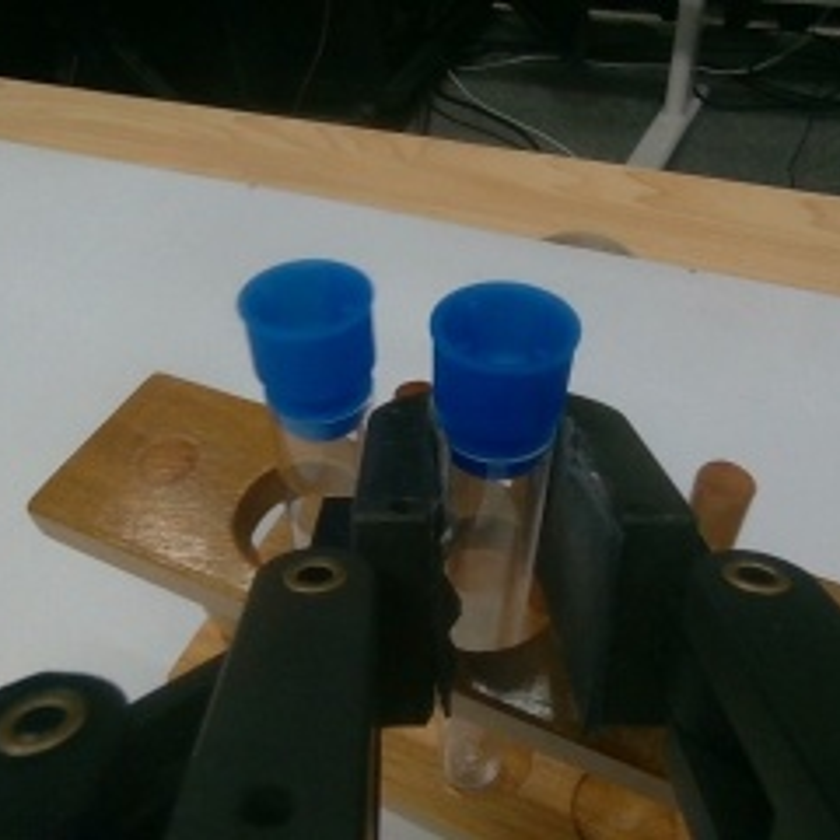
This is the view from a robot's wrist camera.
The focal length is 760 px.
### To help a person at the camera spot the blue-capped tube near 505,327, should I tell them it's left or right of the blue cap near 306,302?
Right.

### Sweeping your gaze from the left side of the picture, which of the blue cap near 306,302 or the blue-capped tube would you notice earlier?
The blue cap.

